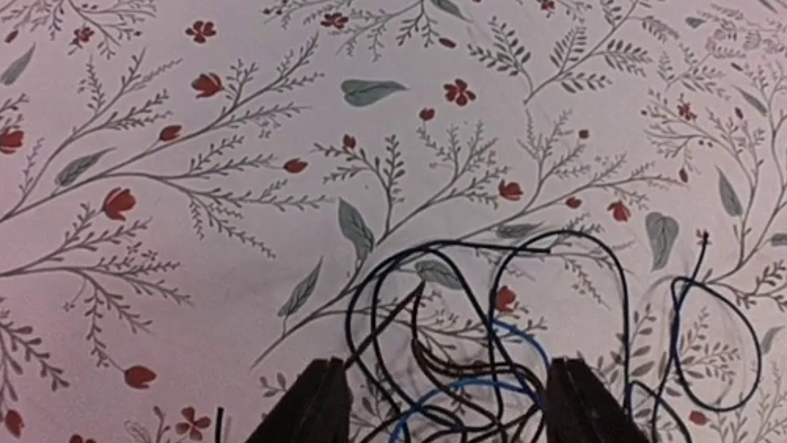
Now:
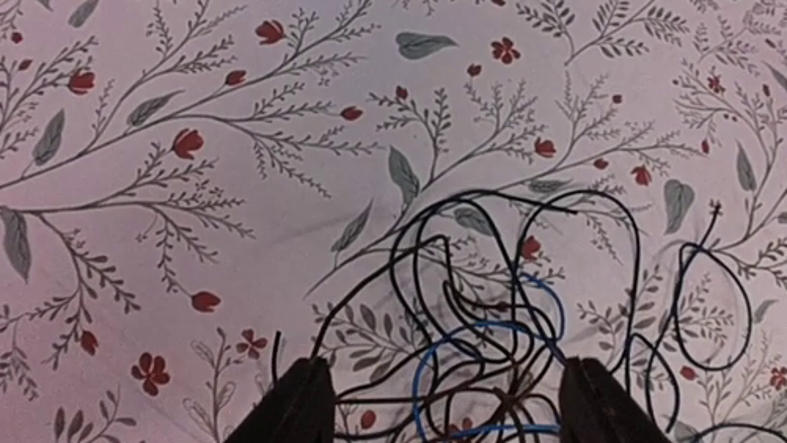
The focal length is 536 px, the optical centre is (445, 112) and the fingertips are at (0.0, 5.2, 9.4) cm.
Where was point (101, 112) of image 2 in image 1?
[29, 172]
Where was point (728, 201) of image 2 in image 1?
[715, 230]
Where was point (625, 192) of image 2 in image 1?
[604, 230]
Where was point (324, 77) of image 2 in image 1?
[265, 129]
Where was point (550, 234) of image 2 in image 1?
[525, 283]
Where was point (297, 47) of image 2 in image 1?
[236, 100]
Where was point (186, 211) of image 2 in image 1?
[116, 276]
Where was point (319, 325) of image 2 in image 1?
[269, 400]
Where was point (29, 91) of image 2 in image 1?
out of view
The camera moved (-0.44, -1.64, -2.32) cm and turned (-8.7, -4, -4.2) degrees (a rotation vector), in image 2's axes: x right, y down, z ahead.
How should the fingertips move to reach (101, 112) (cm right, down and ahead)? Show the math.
In image 1: (29, 172)
Lens distortion: too large to triangulate
Estimated depth ≈ 22.8 cm
Right of the camera ≈ -17.0 cm
Down from the camera ≈ 0.0 cm
From the fingertips = (right, down, depth) - fingertips = (-17.0, 0.0, 22.8) - (0.0, 5.2, 9.4) = (-17.0, -5.2, 13.4) cm
Between the fingers? no
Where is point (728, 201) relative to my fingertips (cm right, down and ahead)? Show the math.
In image 1: (715, 230)
Lens distortion: too large to triangulate
Estimated depth ≈ 27.1 cm
Right of the camera ≈ 15.9 cm
Down from the camera ≈ 5.0 cm
From the fingertips = (right, down, depth) - fingertips = (15.9, 5.0, 27.1) - (0.0, 5.2, 9.4) = (15.9, -0.2, 17.7) cm
Between the fingers? no
